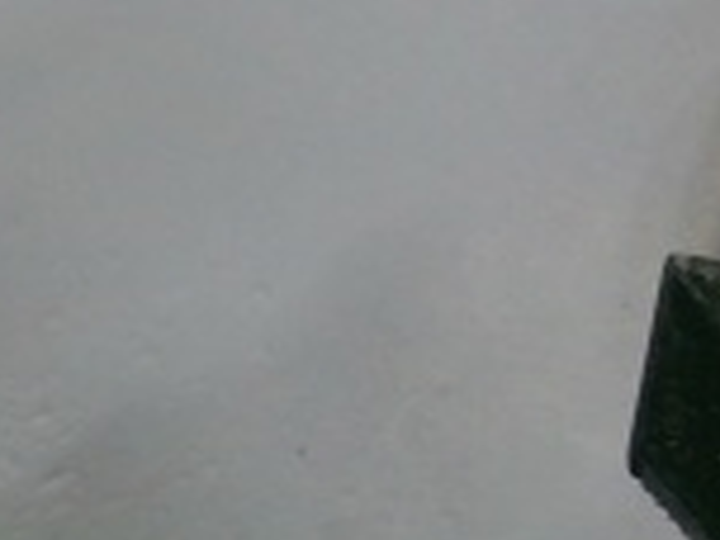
The camera is separated from the surface at [580, 49] by 18.8 cm.
Between the surface at [149, 258] and the surface at [675, 480], the one more in the foreground is the surface at [675, 480].
Looking through the camera, the surface at [49, 40] is about 16.2 cm away.
Comparing how far the surface at [594, 196] and the surface at [409, 438] are from the camera, the nearer is the surface at [409, 438].
Measured point to point, the surface at [580, 49] and the surface at [40, 97] are 9.2 cm apart.
The depth of the surface at [40, 97] is 15.6 cm.
The distance separating the surface at [594, 196] and the surface at [409, 438] is roughly 5.4 cm.
